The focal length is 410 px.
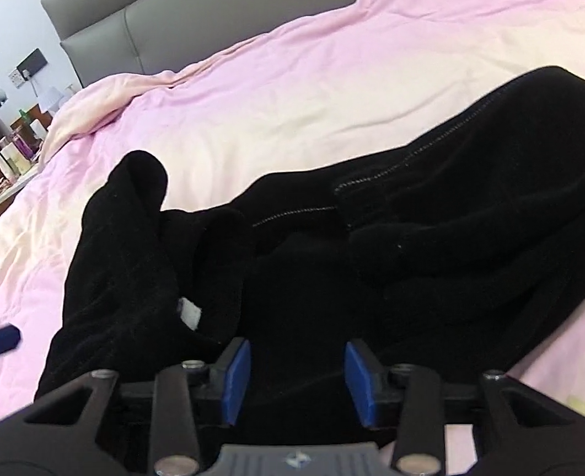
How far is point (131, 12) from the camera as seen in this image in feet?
3.399

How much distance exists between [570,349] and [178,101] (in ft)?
2.405

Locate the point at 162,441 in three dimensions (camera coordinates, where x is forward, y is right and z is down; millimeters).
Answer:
(62, -22, 34)

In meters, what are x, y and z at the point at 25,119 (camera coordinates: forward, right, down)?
(1.508, -1.181, -0.535)

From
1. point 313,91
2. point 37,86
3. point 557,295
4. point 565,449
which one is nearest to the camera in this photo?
point 565,449

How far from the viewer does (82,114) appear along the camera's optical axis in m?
0.847

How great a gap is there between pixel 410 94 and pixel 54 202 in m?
0.626

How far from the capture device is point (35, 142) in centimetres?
147.4

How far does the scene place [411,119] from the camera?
1.256 ft

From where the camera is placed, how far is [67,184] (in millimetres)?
717

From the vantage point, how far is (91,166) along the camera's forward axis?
0.736m

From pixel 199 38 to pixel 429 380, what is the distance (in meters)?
1.106

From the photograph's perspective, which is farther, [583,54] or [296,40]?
[296,40]

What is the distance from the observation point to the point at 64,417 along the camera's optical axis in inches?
2.79

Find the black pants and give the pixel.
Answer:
(414,232)

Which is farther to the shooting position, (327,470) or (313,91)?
(313,91)

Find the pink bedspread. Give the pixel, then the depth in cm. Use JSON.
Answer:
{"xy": [359, 55], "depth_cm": 54.1}

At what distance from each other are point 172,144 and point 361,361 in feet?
1.771

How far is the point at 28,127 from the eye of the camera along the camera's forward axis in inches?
59.46
